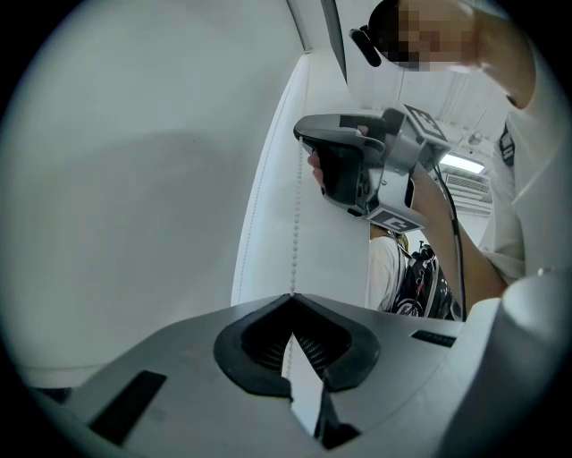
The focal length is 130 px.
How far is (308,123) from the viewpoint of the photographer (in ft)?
0.424

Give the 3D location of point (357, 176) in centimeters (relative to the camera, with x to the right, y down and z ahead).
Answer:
(8.1, -6.0, 14.1)

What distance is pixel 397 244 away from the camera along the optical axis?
1.606 feet

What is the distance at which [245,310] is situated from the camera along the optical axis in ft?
0.240

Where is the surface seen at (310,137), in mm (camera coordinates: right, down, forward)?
(26, -104, 137)

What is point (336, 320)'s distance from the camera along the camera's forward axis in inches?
2.37

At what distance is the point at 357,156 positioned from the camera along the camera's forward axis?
13.0 centimetres

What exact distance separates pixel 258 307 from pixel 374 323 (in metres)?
0.069

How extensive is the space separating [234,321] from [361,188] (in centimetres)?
16.9

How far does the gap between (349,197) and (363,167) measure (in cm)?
3.9

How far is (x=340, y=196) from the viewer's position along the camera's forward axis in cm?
16.2

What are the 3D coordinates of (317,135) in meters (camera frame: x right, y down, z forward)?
(0.033, -0.103, 0.131)

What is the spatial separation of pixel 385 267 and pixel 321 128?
57.1cm

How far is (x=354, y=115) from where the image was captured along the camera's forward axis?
106 mm

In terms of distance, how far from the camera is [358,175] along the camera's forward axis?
140mm

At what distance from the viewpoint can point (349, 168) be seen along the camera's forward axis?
143 mm
